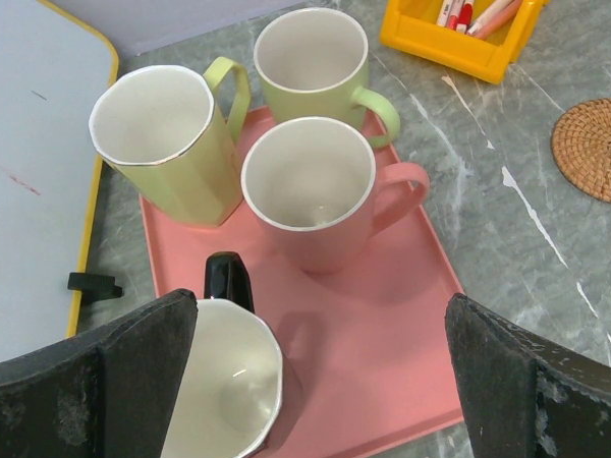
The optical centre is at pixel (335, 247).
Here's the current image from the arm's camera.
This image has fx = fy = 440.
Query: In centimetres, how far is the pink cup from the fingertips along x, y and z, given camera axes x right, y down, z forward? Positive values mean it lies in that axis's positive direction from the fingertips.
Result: -1.0, -6.5, 17.8
